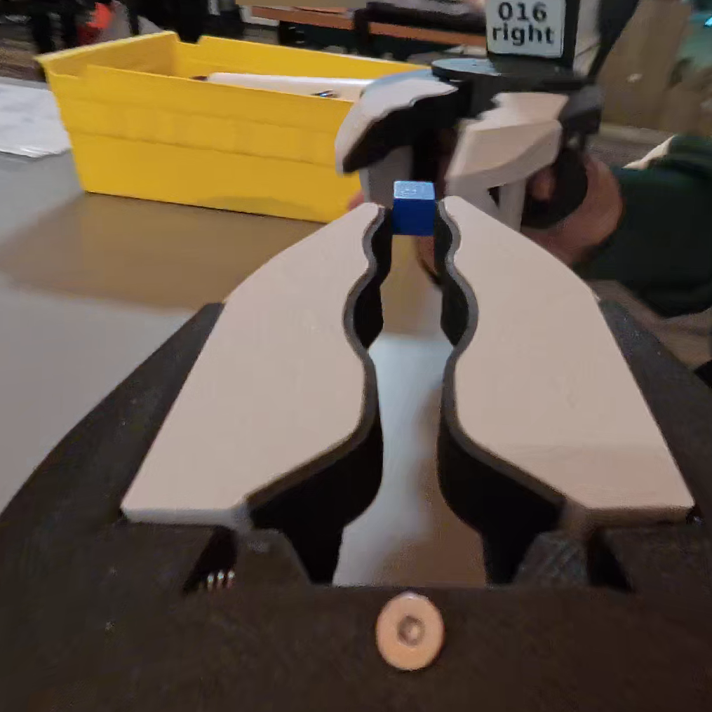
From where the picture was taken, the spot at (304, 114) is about 38.1 cm away.
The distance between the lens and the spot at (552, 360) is 8.2 cm.
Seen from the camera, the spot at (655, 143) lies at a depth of 368.0 cm.
